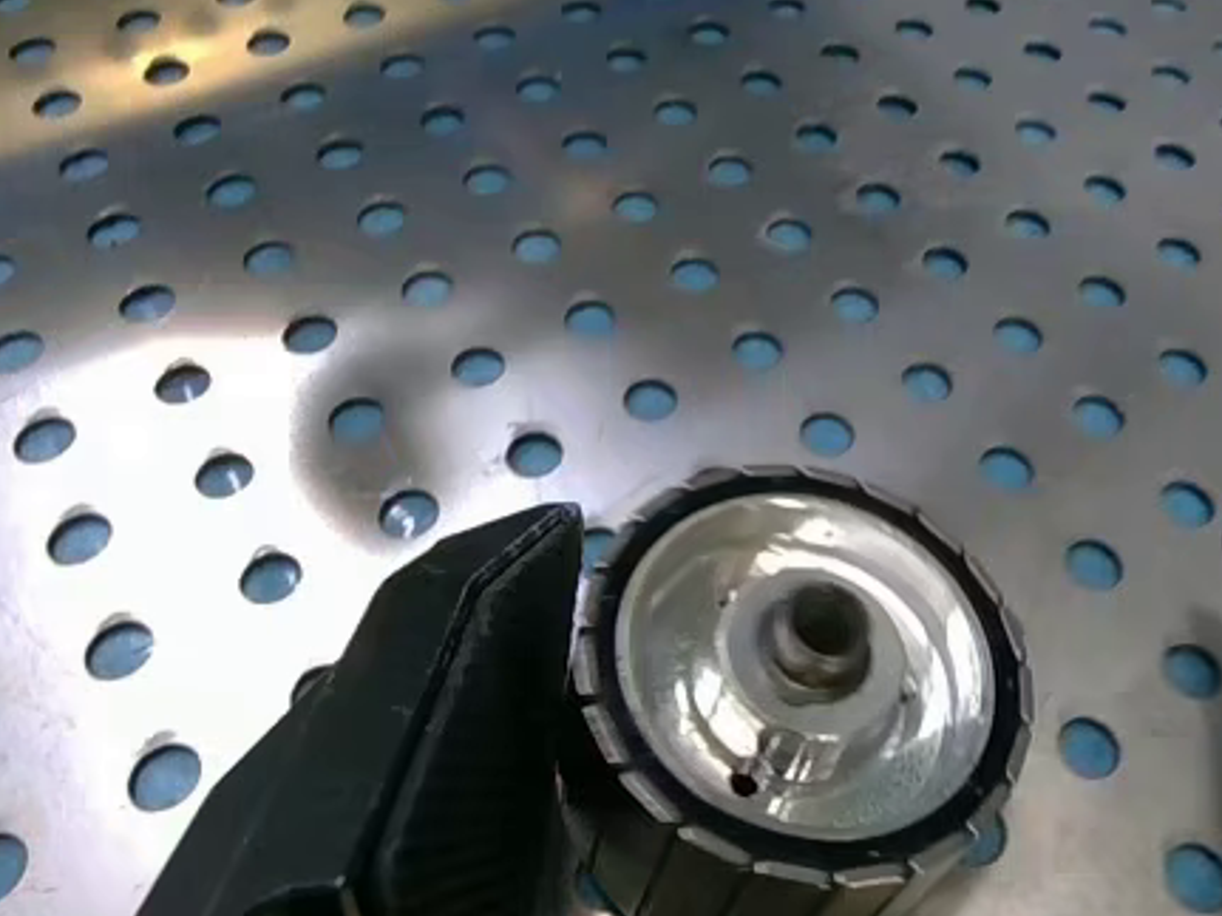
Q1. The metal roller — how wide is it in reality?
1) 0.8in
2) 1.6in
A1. 2) 1.6in

